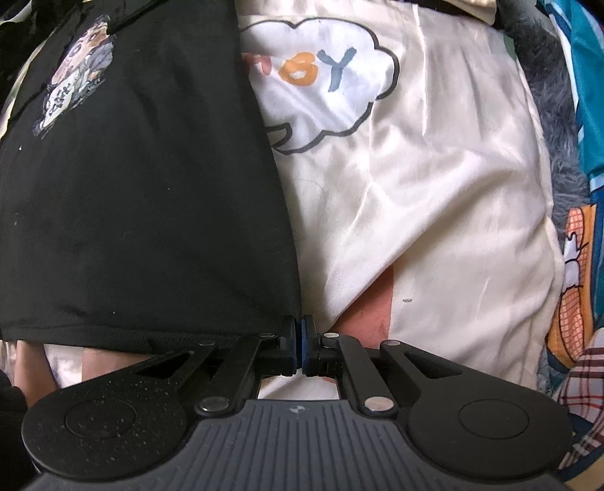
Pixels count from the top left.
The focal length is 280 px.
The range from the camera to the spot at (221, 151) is 16.1 centimetres.
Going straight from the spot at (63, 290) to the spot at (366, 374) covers 25.2 centimetres.
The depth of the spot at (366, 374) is 6.9 centimetres.
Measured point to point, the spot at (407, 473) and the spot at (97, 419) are 6.3 centimetres apart.
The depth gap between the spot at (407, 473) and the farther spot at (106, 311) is 13.6 centimetres.
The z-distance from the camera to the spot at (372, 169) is 16.4 centimetres.
